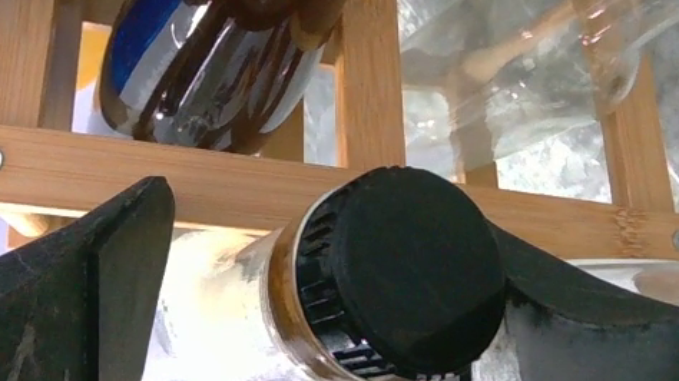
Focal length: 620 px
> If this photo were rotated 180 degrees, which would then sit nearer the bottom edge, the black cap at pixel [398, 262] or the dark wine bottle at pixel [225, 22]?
the dark wine bottle
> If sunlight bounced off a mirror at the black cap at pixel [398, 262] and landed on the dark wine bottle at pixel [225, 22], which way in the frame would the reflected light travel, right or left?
left
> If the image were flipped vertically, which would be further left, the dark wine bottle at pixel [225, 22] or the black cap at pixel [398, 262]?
the dark wine bottle
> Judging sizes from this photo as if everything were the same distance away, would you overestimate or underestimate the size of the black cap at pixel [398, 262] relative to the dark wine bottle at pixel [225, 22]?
overestimate
